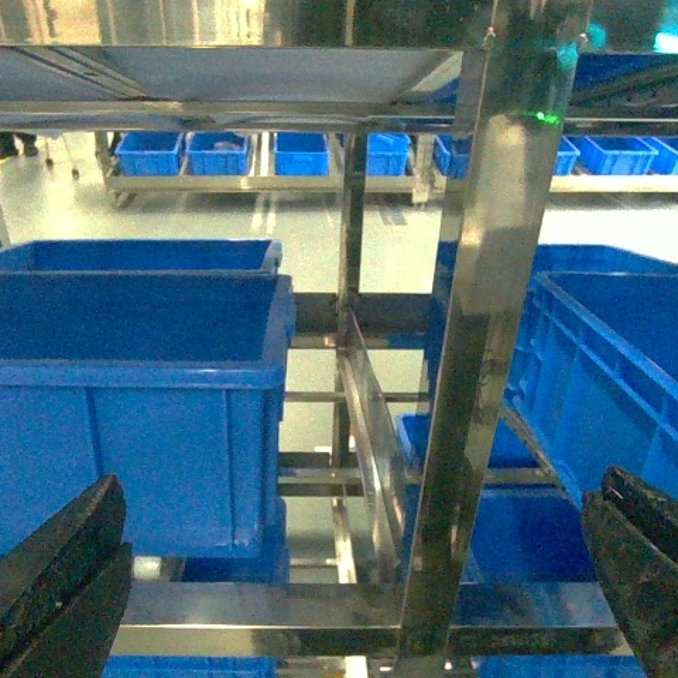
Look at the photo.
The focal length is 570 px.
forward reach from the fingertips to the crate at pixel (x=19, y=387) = 263 mm
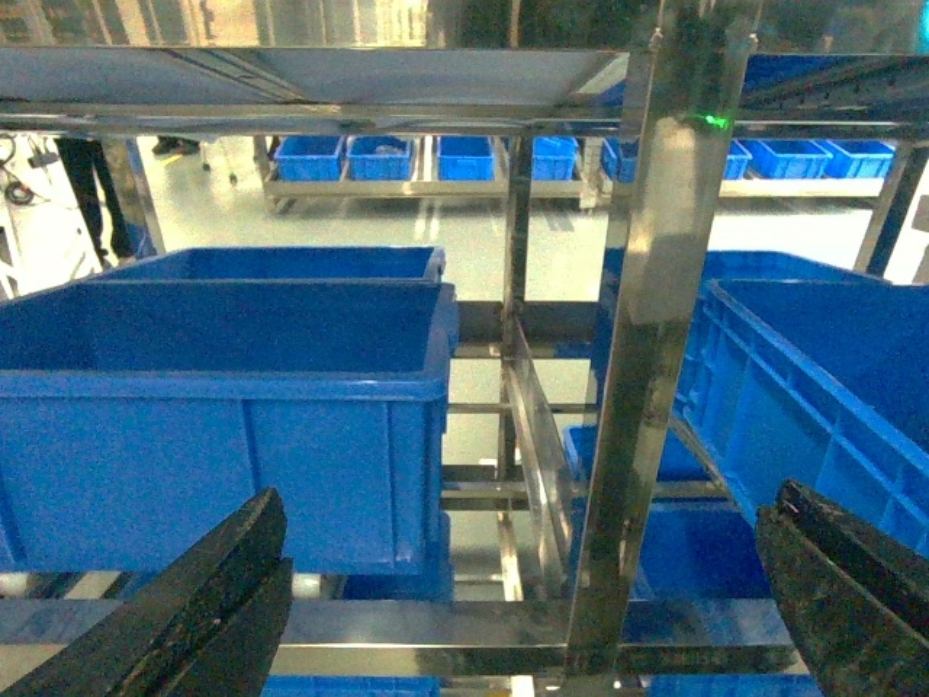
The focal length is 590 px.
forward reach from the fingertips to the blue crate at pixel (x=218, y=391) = 252 mm
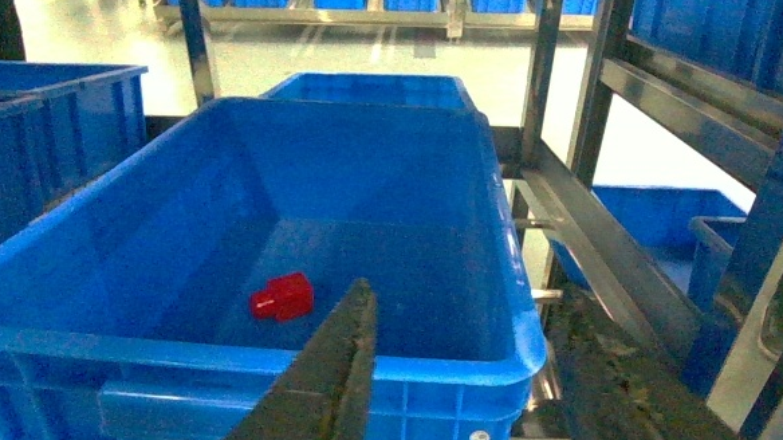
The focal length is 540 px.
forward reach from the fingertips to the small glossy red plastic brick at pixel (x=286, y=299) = 312 mm
